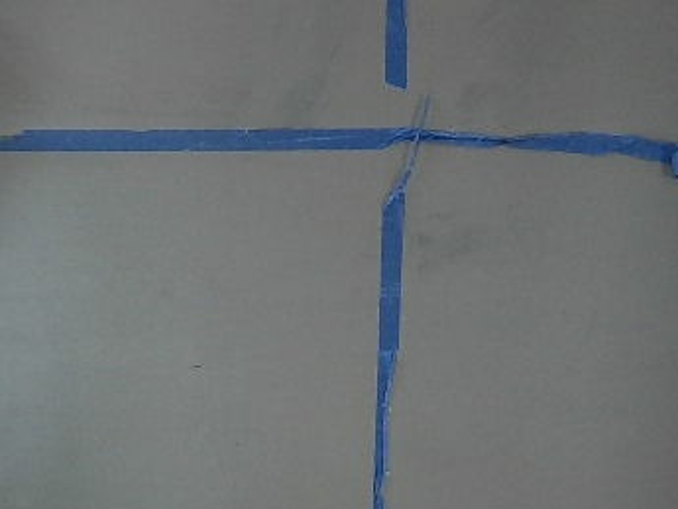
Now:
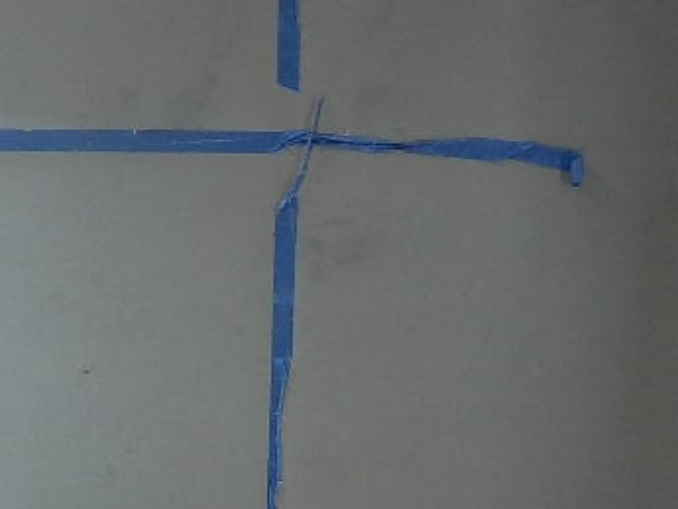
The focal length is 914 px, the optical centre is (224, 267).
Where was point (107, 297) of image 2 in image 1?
[217, 293]
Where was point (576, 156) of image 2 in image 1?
[677, 149]
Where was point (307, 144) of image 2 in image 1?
[414, 140]
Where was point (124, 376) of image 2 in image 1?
[234, 370]
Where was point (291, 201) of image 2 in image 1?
[399, 196]
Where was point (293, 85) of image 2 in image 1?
[401, 83]
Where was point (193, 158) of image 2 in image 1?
[302, 156]
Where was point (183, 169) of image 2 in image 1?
[293, 167]
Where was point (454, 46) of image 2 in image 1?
[558, 42]
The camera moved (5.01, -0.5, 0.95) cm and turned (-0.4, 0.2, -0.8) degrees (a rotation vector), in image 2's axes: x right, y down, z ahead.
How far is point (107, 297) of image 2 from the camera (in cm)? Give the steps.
Match in image 1: (217, 293)
Lens distortion: small
Without the rotation = (217, 293) rotated by (0.4, -0.2, 0.8) degrees = (213, 286)
Shift in x = 213 - 107 = 106 px
Pixels from centre = 213 - 224 = -11 px
Depth = (focal length * move right - pixels from centre * move ahead) / shift = (914 * 5.01 - (-11) * 0.95) / 106 = (4579.14 - (-10.45)) / 106 = 4589.59 / 106 = 43.3 cm
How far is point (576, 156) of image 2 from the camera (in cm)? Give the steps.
Match in image 1: (677, 149)
Lens distortion: small
Without the rotation = (677, 149) rotated by (0.4, -0.2, 0.8) degrees = (675, 149)
Shift in x = 675 - 576 = 99 px
Pixels from centre = 675 - 224 = 451 px
Depth = (focal length * move right - pixels from centre * move ahead) / shift = (914 * 5.01 - 451 * 0.95) / 99 = (4579.14 - 428.45) / 99 = 4150.69 / 99 = 41.9 cm
